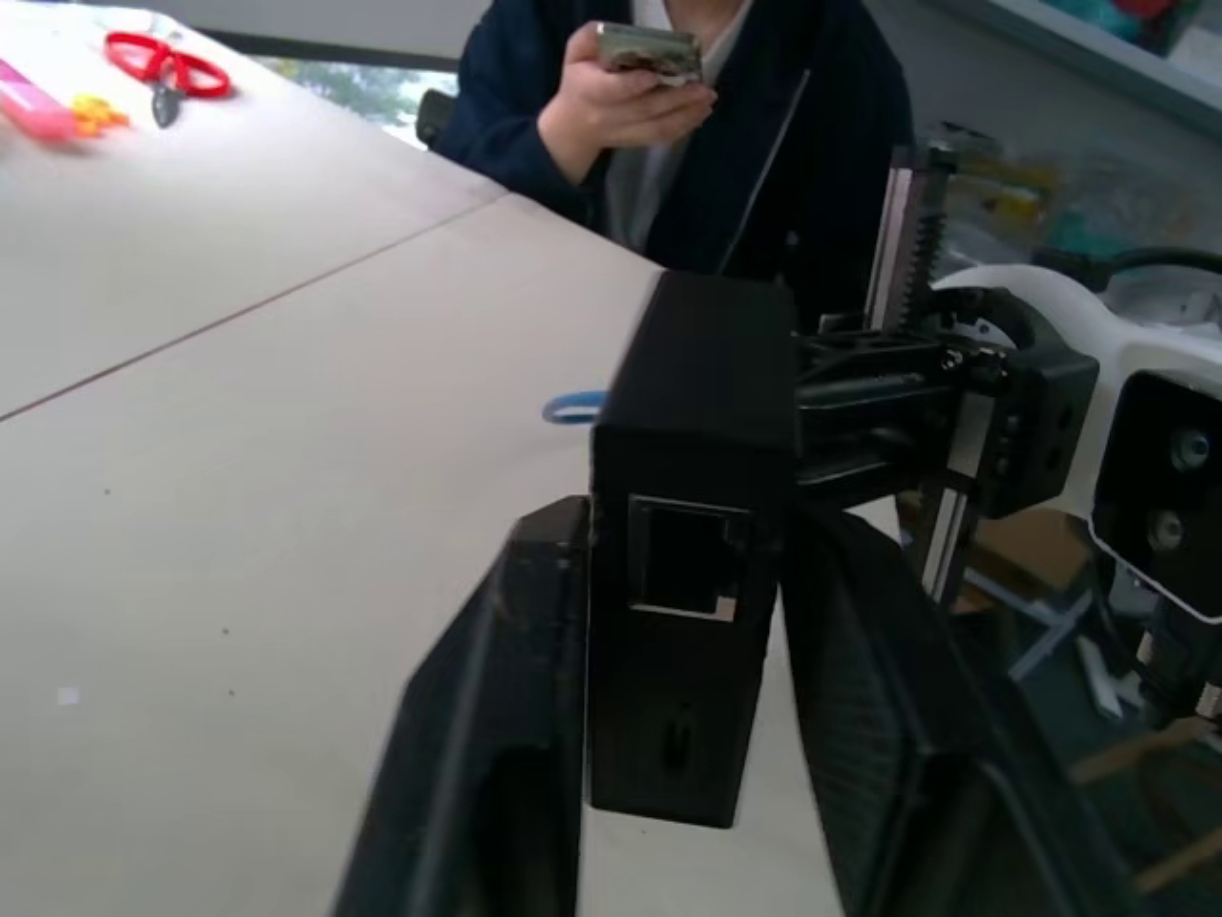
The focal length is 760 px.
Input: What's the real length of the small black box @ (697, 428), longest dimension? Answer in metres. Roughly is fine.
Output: 0.08 m
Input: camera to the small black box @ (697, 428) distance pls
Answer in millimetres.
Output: 79 mm
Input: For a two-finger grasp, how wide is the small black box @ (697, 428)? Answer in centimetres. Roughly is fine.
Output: 2 cm
